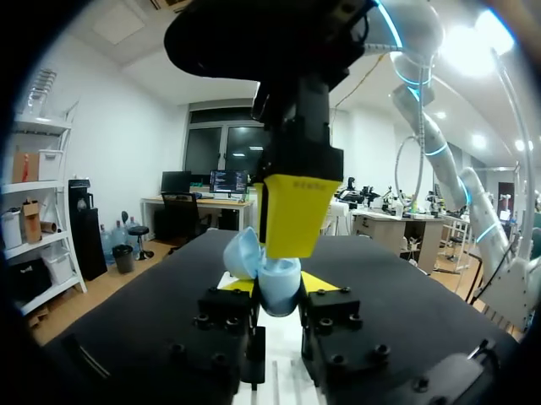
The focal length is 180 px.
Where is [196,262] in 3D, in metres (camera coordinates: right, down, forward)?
(-0.197, 0.137, 0.381)

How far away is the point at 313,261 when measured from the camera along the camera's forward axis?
0.441 metres

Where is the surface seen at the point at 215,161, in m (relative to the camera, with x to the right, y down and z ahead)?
(-1.085, -0.776, 2.894)

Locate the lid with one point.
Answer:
(242,252)

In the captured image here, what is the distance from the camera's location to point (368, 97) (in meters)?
2.130

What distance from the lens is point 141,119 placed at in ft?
5.744

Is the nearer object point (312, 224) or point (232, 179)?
point (312, 224)

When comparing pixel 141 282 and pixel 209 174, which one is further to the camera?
pixel 209 174

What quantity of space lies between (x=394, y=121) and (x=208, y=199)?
10.889 feet

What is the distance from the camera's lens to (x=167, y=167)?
102.44 inches

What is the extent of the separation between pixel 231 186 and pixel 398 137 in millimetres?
2941

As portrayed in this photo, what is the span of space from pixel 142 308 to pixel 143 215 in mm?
2613

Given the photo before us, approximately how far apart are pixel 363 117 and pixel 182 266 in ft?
10.273

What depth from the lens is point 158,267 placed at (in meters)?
0.323

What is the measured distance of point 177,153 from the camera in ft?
9.049

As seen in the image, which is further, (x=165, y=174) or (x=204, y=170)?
(x=204, y=170)

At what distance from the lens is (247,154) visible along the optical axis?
2.870 m

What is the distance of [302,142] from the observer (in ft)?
0.209
